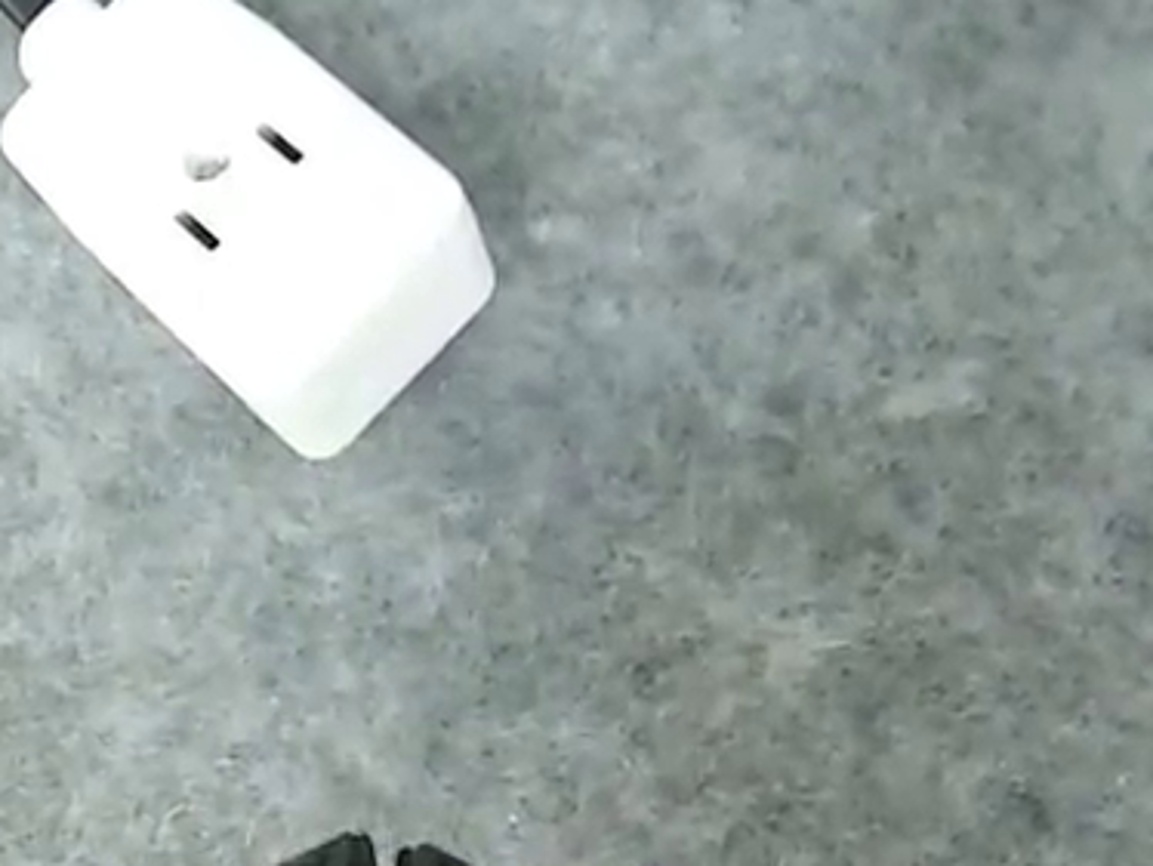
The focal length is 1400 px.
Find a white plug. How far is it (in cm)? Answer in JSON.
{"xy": [303, 245], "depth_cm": 14.3}
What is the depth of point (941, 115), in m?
0.17
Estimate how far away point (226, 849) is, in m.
0.17
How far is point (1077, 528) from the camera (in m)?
0.17
